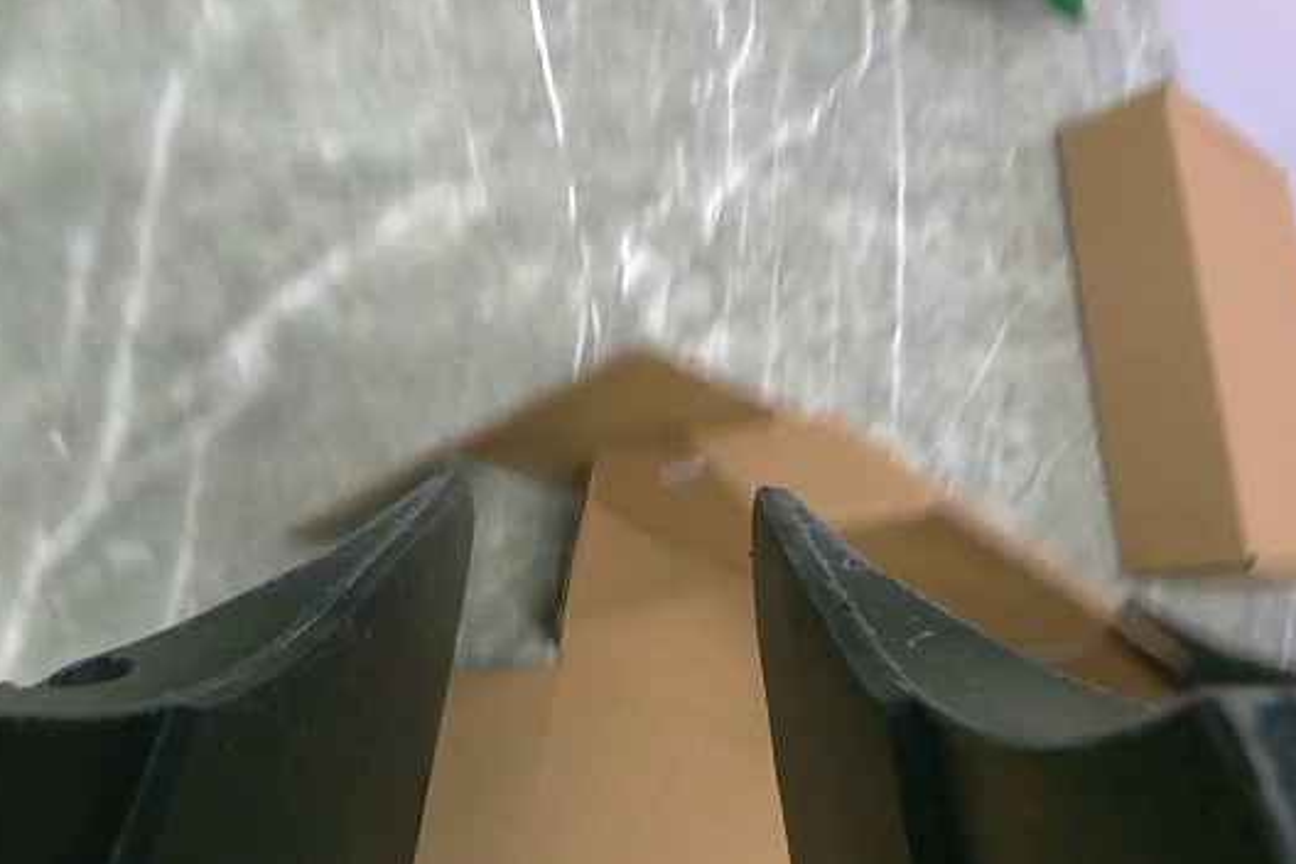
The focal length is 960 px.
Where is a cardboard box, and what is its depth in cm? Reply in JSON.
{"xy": [1226, 445], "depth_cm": 45.9}
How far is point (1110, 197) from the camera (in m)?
0.526
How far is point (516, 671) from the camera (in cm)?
26.8
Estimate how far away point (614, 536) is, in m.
0.300
